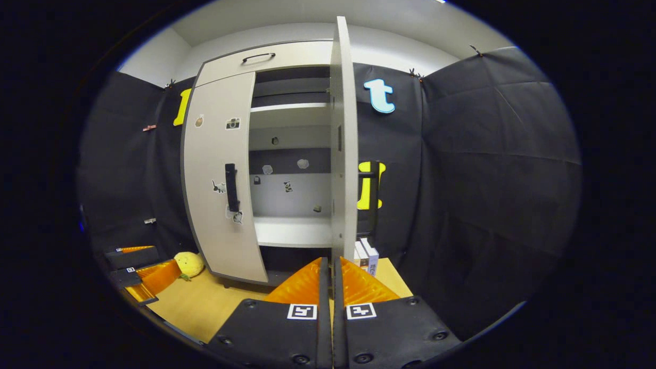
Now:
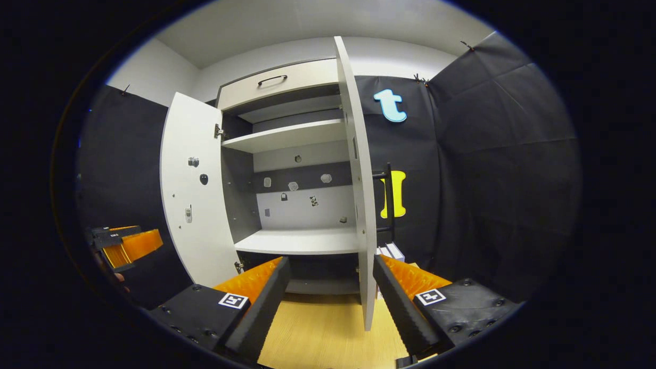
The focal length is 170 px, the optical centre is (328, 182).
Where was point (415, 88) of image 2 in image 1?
[408, 82]
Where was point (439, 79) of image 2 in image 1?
[436, 77]
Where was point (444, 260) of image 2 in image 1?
[416, 256]
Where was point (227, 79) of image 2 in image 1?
[213, 55]
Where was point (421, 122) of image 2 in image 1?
[409, 116]
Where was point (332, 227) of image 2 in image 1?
[305, 216]
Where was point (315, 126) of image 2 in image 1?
[297, 109]
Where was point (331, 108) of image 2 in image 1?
[317, 91]
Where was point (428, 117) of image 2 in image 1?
[416, 112]
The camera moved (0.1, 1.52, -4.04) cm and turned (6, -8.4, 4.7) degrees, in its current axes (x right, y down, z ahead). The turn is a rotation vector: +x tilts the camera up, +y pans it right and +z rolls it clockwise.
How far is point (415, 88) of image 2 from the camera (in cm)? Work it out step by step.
Match in image 1: (408, 82)
Lens distortion: too large to triangulate
Estimated depth: about 83.1 cm
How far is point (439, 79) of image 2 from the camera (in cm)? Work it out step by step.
Match in image 1: (436, 77)
Lens distortion: too large to triangulate
Estimated depth: about 76.3 cm
